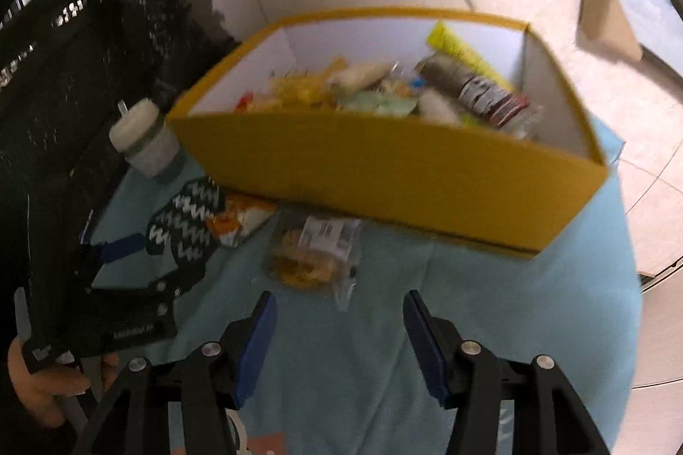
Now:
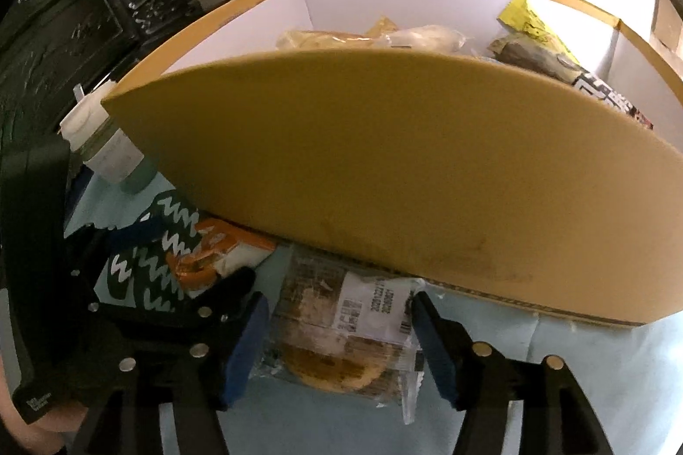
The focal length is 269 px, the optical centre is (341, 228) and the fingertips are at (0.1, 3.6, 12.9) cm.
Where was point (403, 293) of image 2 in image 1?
[340, 225]
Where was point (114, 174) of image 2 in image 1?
[151, 168]
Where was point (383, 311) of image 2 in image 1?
[326, 236]
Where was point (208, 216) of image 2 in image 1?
[231, 191]
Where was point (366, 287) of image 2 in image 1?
[318, 222]
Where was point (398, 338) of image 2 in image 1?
[337, 252]
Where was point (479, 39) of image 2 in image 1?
[409, 60]
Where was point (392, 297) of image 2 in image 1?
[332, 227]
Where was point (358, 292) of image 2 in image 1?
[313, 225]
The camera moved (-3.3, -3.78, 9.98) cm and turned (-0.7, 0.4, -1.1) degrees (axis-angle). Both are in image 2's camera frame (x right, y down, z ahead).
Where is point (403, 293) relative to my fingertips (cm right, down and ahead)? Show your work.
Match in image 1: (340, 225)
Lens distortion: small
With the camera's turn undone = (340, 225) rotated by (0.7, -0.4, 1.1) degrees = (338, 222)
Shift in y = 222 - 293 = -71 px
Pixels from centre = 222 - 228 = -6 px
Depth = (focal length * move down - pixels from centre * move ahead) / shift = (269 * (-3.78) - (-6) * 9.98) / (-71) = (-1016.82 - (-59.88)) / (-71) = -956.94 / (-71) = 13.5 cm
Right of the camera ≈ 3.3 cm
Down from the camera ≈ 3.4 cm
From the fingertips = (right, down, depth) - fingertips = (3.3, 3.4, 13.5) - (0.1, 3.6, 12.9) = (3.2, -0.2, 0.6) cm
If I closed now, would that point be between the fingertips? maybe
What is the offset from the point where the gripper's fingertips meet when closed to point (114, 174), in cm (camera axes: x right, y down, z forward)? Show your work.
Match in image 1: (151, 168)
Lens distortion: too large to triangulate
Depth by eye ≈ 19.6 cm
Right of the camera ≈ -23.2 cm
Down from the camera ≈ -5.6 cm
From the fingertips = (right, down, depth) - fingertips = (-23.2, -5.6, 19.6) - (0.1, 3.6, 12.9) = (-23.3, -9.2, 6.7) cm
If I closed now, would that point be between the fingertips? no
